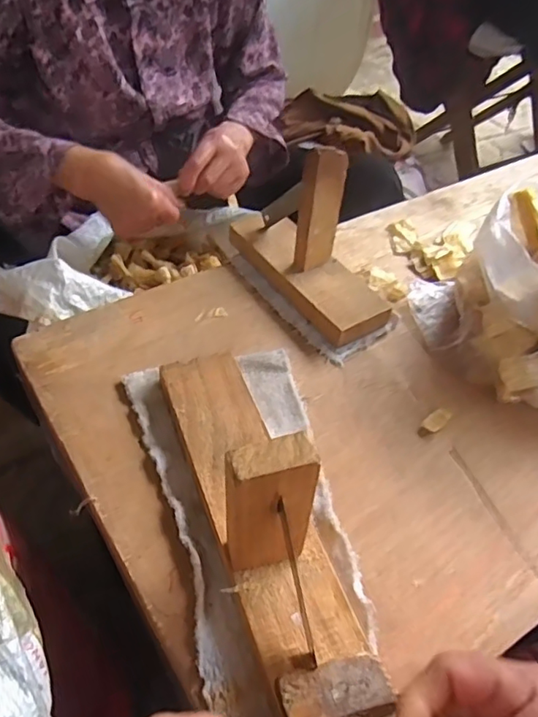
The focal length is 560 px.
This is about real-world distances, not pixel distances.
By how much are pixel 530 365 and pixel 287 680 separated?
299 mm

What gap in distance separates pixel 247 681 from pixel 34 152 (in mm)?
541

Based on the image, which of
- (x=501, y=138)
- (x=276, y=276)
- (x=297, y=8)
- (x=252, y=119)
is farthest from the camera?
(x=501, y=138)

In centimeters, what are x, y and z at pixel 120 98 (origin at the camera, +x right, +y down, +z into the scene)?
(-18.2, -31.6, 69.5)

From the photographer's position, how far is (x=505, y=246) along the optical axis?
1.407 feet

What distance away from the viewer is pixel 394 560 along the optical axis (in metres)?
0.359

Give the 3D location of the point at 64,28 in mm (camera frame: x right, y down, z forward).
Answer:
(-227, -363, 630)

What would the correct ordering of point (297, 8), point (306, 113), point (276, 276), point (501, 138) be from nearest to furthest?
point (276, 276)
point (306, 113)
point (297, 8)
point (501, 138)

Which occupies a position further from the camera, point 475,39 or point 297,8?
point 297,8

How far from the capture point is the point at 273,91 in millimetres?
821

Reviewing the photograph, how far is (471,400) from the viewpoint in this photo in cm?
46.4

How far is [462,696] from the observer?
24.2 cm

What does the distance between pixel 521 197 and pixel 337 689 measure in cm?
38.3

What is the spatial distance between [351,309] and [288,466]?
25.6cm

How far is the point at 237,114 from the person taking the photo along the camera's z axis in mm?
751

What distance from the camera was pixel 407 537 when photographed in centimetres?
37.1

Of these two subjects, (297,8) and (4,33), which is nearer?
(4,33)

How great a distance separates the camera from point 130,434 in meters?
0.408

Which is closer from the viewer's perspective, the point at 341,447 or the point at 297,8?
the point at 341,447

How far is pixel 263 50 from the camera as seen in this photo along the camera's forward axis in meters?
0.820

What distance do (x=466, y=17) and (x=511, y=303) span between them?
1.152m

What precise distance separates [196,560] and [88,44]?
591 millimetres

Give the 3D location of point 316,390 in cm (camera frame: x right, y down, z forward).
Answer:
(3.8, 2.6, 45.4)
